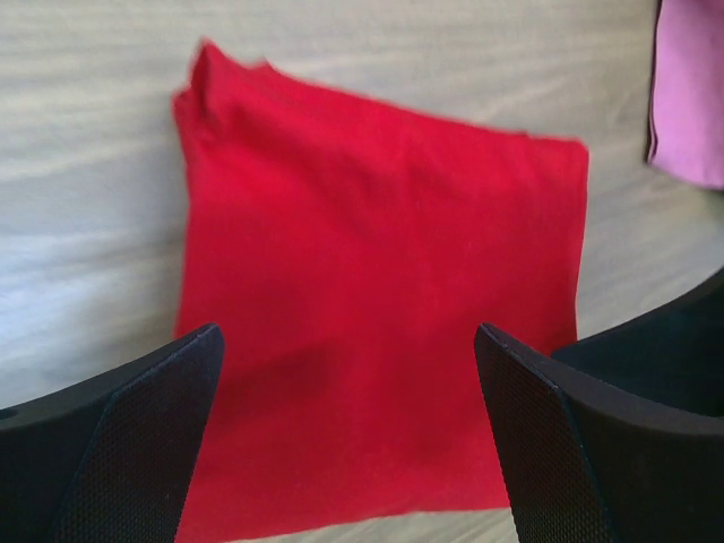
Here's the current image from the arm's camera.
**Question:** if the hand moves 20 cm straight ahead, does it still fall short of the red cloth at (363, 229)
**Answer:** No

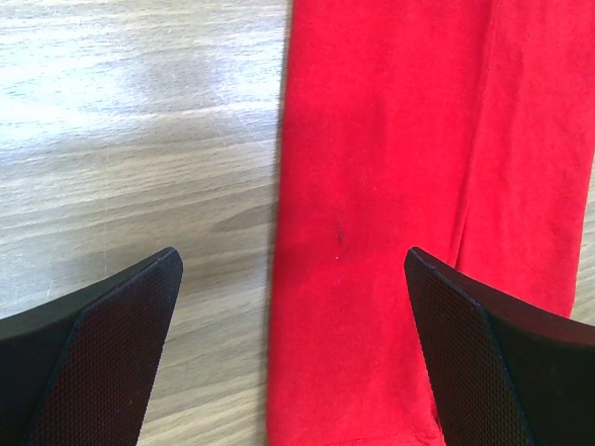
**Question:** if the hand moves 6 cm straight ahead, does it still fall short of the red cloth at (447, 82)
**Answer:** Yes

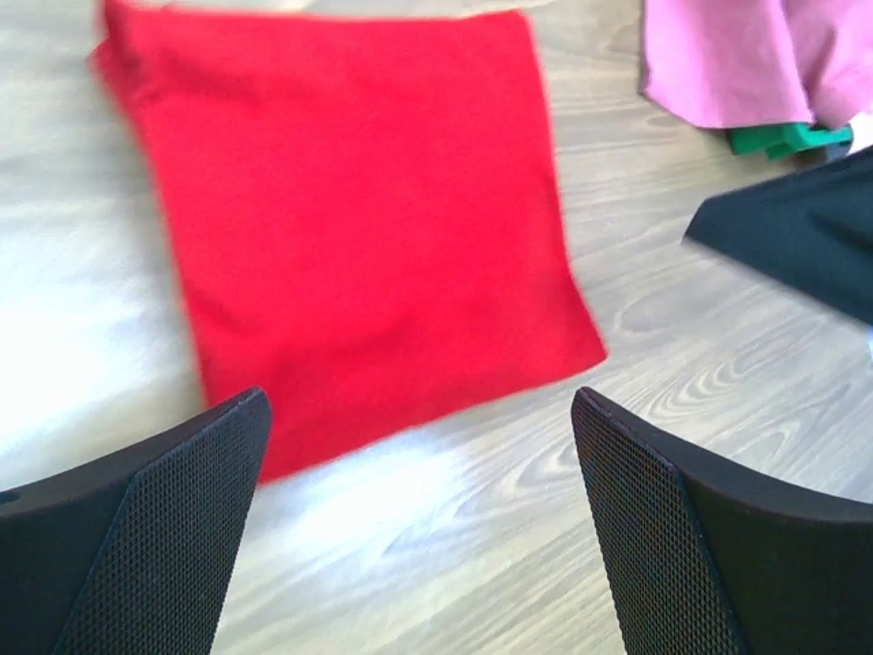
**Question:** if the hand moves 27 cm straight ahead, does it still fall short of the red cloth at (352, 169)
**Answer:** No

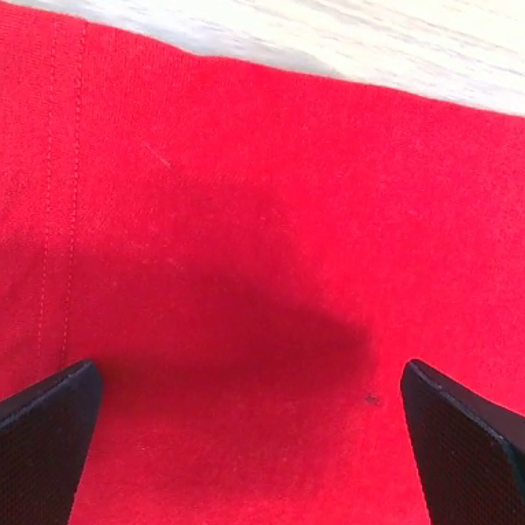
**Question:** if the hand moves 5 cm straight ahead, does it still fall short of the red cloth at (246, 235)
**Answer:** No

